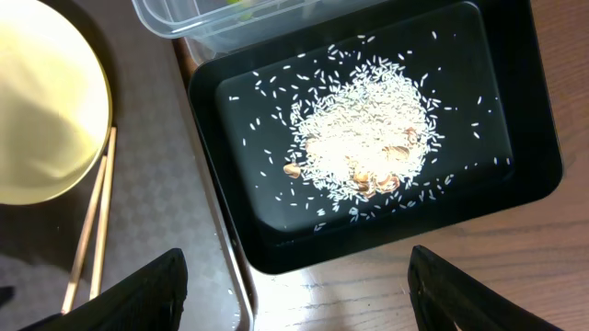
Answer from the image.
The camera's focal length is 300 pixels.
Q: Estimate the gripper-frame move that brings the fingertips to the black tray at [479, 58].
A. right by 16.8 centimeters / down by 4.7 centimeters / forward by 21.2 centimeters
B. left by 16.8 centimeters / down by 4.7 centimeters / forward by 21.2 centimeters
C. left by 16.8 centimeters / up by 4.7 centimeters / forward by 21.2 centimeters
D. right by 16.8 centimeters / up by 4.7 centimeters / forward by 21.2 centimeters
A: D
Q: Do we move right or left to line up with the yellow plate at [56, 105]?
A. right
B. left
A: B
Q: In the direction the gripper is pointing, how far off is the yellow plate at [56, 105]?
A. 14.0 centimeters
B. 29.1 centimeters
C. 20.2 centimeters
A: C
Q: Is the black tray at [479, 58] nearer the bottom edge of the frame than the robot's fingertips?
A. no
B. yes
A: A
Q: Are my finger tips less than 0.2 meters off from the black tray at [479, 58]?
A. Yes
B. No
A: B
